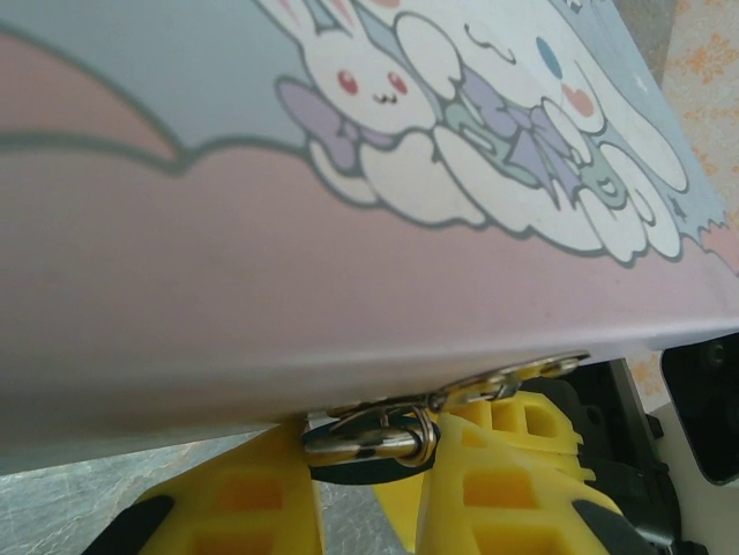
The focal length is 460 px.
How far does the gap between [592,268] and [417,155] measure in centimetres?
3.5

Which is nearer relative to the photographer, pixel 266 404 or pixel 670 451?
pixel 266 404

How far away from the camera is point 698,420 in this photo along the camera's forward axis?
0.129 meters

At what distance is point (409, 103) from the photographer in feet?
0.207

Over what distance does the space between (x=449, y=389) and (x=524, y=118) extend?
0.156 ft

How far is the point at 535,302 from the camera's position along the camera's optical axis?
62mm

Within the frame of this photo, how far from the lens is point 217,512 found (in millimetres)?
61

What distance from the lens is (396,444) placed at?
0.071 m

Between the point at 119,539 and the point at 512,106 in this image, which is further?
the point at 512,106

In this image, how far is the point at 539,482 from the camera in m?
0.067

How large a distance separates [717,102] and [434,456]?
720mm

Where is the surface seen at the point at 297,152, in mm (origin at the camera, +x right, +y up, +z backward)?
(-7, 14, -50)

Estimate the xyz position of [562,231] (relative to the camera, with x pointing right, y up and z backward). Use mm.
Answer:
(31, 7, -71)

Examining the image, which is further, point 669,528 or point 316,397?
point 669,528

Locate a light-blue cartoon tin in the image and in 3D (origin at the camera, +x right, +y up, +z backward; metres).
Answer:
(346,174), at (-0.002, 0.012, -0.053)

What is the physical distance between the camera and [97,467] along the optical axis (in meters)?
0.148

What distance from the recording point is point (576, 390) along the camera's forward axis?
0.546 ft

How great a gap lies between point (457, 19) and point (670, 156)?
0.218 ft
